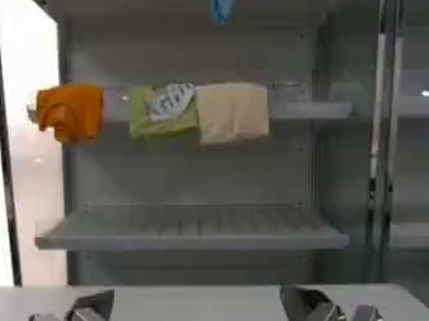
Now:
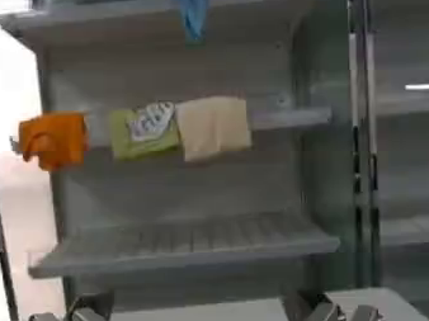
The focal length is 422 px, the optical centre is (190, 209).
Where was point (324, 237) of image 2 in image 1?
[333, 234]
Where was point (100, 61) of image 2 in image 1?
[122, 37]
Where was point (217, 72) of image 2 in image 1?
[239, 59]
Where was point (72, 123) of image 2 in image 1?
[91, 96]
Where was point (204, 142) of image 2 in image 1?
[222, 127]
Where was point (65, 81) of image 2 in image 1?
[85, 54]
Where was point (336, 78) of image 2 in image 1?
[359, 73]
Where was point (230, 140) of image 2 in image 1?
[248, 127]
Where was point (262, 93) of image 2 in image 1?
[283, 82]
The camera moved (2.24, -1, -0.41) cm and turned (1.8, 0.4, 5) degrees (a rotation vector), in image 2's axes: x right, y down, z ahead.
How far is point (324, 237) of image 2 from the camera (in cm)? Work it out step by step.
In image 1: (333, 234)
Lens distortion: small
Corrected for the turn = (333, 234) rotated by (-1.8, -0.4, -5) degrees = (332, 235)
Parallax in x = 332 - 324 = 8 px, too small to triangulate
Depth ~ 123.4 cm
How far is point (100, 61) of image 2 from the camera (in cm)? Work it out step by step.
In image 1: (122, 37)
Lens distortion: small
Corrected for the turn = (122, 37) rotated by (-1.8, -0.4, -5) degrees = (106, 59)
Parallax in x = 106 - 100 = 6 px, too small to triangulate
Depth ~ 152.7 cm
